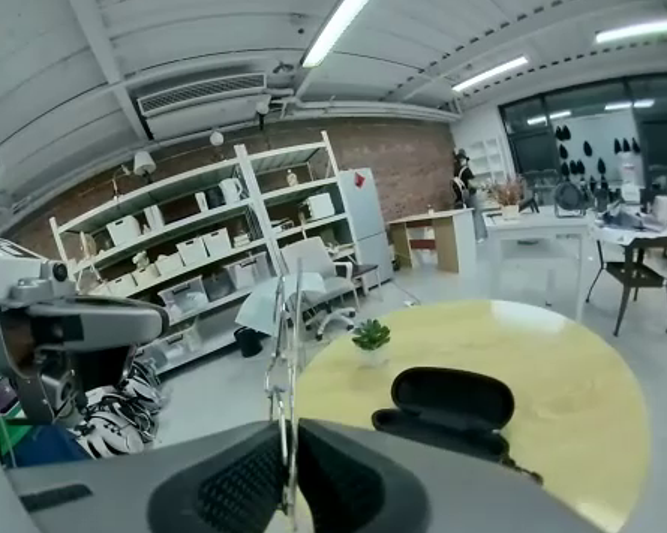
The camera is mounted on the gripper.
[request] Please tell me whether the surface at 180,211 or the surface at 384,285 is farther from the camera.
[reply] The surface at 384,285
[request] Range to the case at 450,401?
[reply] 26 cm
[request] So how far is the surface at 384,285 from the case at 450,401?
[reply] 284 cm
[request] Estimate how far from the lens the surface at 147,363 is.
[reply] 163 cm
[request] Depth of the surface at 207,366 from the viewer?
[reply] 193 cm
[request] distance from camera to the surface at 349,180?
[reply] 270 cm
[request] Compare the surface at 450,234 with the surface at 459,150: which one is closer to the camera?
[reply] The surface at 450,234
